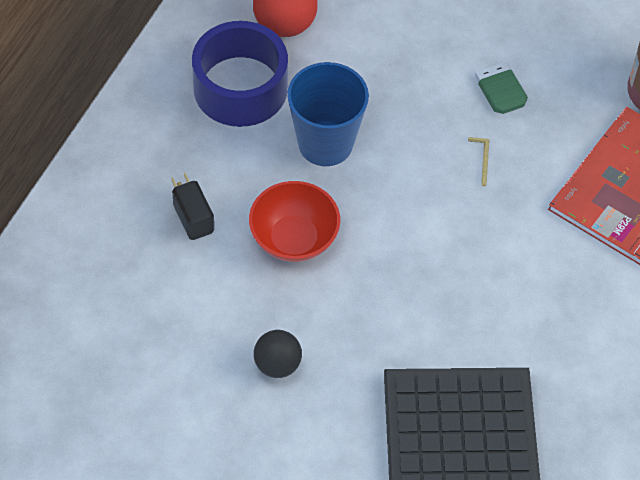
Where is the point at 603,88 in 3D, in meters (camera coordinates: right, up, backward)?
(0.282, 0.151, -1.745)

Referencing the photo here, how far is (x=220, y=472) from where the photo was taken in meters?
1.520

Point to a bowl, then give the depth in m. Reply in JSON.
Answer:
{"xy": [294, 220], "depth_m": 1.651}

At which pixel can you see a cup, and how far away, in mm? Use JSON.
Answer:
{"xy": [327, 105], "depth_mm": 1694}

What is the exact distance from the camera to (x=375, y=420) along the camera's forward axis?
1.550 m

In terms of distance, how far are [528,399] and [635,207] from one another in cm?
23.6

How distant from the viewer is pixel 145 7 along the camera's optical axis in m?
2.215

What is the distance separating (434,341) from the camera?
5.225 ft

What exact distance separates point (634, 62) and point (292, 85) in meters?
0.340

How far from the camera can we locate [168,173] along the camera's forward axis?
5.510ft

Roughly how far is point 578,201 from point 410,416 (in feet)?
0.933

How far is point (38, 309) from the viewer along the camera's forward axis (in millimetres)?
1599

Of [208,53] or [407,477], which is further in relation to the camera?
[208,53]

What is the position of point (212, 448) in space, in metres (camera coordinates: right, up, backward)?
(-0.094, -0.182, -1.532)

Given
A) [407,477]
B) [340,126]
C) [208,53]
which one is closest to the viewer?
[407,477]

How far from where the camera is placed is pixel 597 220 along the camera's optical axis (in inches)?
65.09

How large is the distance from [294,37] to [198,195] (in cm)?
23.3

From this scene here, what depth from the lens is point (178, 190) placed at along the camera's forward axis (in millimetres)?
1629

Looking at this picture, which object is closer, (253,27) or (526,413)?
(526,413)
